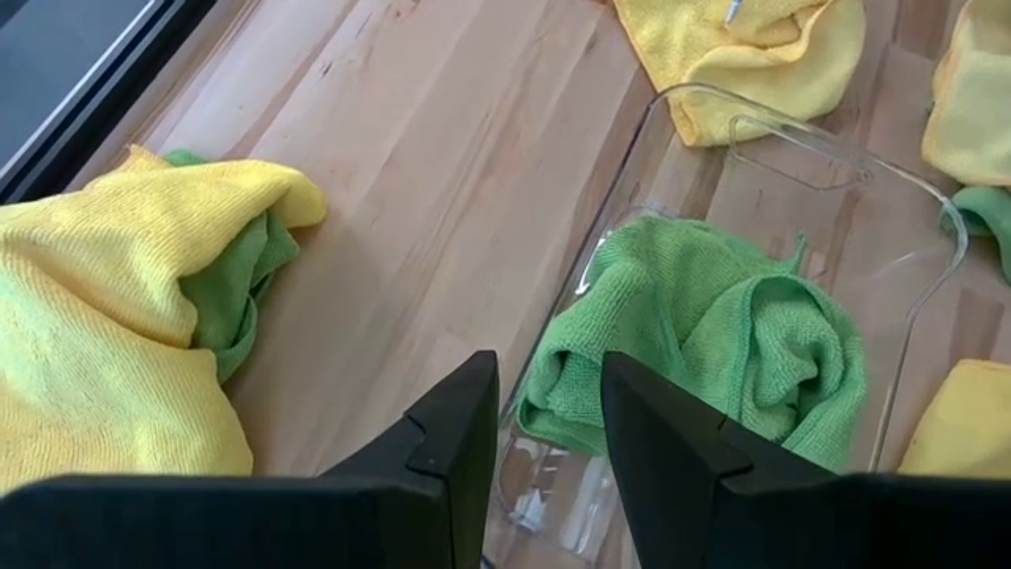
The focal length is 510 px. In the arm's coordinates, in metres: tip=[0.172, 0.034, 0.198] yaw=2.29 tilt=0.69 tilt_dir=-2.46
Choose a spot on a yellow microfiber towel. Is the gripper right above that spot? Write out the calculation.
Yellow microfiber towel: at (967, 136)
Going straight down, the gripper lands at: (515, 438)
Error right in the picture ≈ 0.311 m
Error up in the picture ≈ 0.198 m
Picture right, in the arm's axes = (cos(yaw), sin(yaw)) = (cos(2.29), sin(2.29)) = (-0.659, 0.752)
Picture up, in the arm's axes = (-sin(yaw), cos(yaw)) = (-0.752, -0.659)
Move = error right × picture right + error up × picture up = 0.311 × (-0.659, 0.752) + 0.198 × (-0.752, -0.659) = (-0.354, 0.103) m
Goal = tip + move = (0.172, 0.034) + (-0.354, 0.103) = (-0.182, 0.137) m
Distance to move = √((-0.354)² + 0.103²) = 0.369 m
Lined up (within 0.02 m)? 0.369 ≥ 0.02, so no
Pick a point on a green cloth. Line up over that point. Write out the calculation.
Green cloth: at (226, 290)
Going straight down, the gripper lands at: (515, 438)
Error right in the picture ≈ -0.157 m
Error up in the picture ≈ 0.072 m
Picture right, in the arm's axes = (cos(yaw), sin(yaw)) = (cos(2.29), sin(2.29)) = (-0.659, 0.752)
Picture up, in the arm's axes = (-sin(yaw), cos(yaw)) = (-0.752, -0.659)
Move = error right × picture right + error up × picture up = -0.157 × (-0.659, 0.752) + 0.072 × (-0.752, -0.659) = (0.049, -0.166) m
Goal = tip + move = (0.172, 0.034) + (0.049, -0.166) = (0.221, -0.132) m
Distance to move = √(0.049² + (-0.166)²) = 0.173 m
Lined up before moving (within 0.02 m)? 0.173 ≥ 0.02, so no
